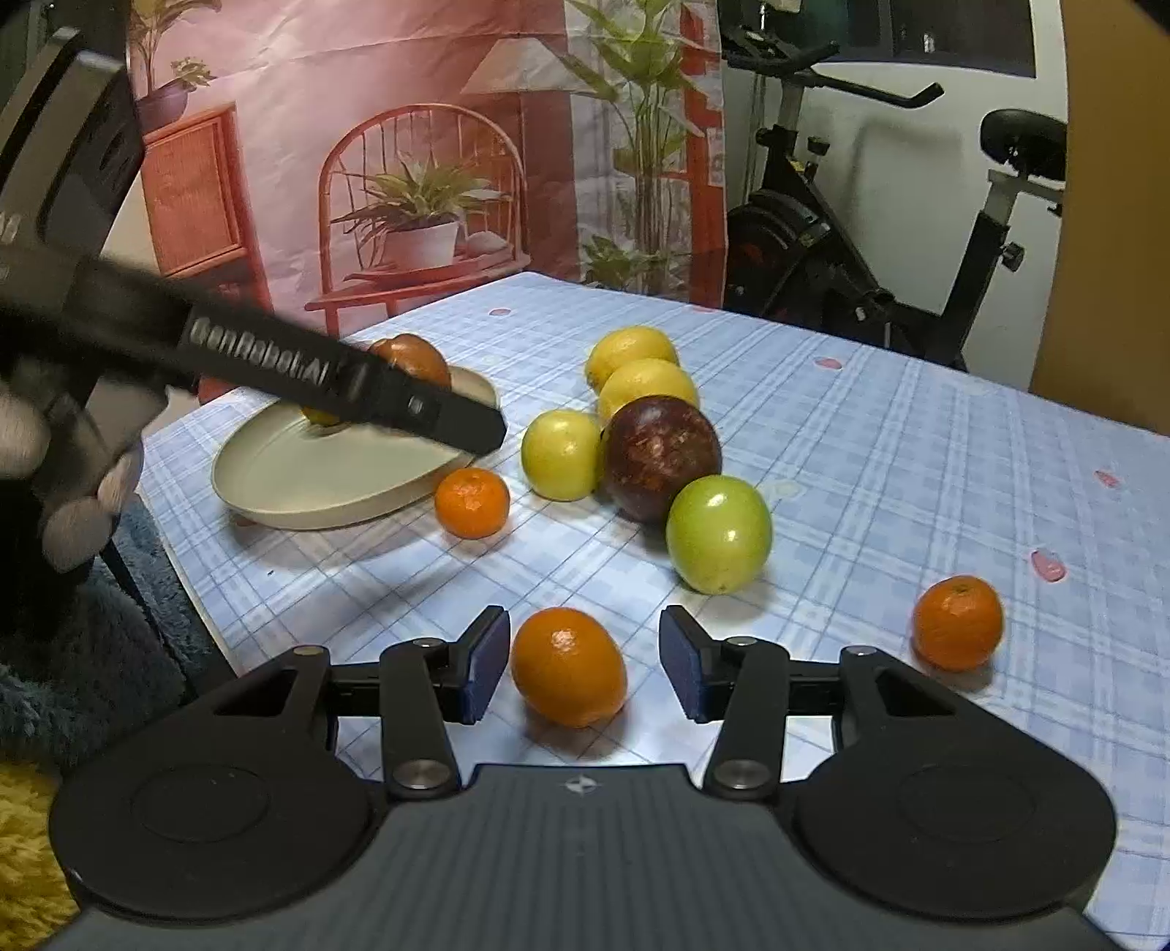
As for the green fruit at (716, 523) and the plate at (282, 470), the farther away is the plate.
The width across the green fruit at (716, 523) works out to 1.7 inches.
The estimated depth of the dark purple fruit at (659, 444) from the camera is 9.3 inches.
